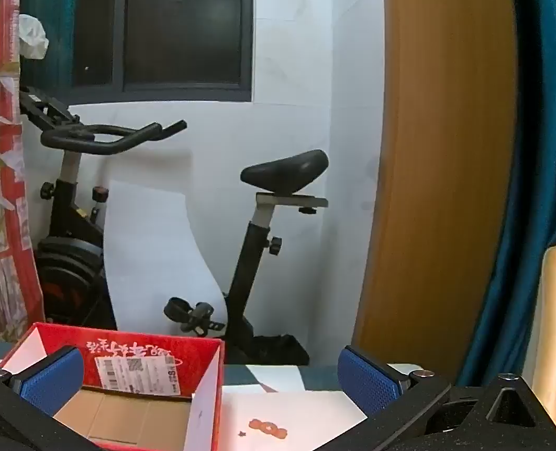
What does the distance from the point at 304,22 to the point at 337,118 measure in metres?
0.37

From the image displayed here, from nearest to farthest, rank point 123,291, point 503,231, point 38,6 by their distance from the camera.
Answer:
1. point 503,231
2. point 123,291
3. point 38,6

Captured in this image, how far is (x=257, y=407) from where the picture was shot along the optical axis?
59.8cm

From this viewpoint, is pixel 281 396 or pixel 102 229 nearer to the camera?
pixel 281 396

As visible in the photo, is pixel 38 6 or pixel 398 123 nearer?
pixel 398 123

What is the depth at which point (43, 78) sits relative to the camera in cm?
131.9

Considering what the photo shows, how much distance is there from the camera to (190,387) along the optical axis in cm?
57.3

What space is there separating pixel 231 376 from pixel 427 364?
540 mm

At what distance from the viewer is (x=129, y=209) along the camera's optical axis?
44.38 inches

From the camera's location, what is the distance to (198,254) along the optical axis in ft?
4.14

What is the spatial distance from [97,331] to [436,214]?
0.70m

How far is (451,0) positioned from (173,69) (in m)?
1.05

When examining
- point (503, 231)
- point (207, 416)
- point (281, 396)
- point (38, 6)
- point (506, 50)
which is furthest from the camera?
point (38, 6)

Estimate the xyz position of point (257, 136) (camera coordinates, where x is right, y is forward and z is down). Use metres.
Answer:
(-0.064, 1.331, -0.306)

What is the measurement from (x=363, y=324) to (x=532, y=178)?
0.54m

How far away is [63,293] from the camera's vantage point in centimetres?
109.0

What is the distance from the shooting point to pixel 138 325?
1012 mm

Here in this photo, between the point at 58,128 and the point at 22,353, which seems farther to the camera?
the point at 58,128

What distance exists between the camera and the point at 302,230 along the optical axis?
1433 millimetres

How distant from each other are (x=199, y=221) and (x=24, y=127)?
2.256 ft

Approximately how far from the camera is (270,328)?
1.53 meters

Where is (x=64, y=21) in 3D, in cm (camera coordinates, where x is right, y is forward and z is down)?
(-85.3, 131.7, -89.8)

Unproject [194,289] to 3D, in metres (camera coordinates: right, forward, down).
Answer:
(-0.248, 1.146, 0.191)
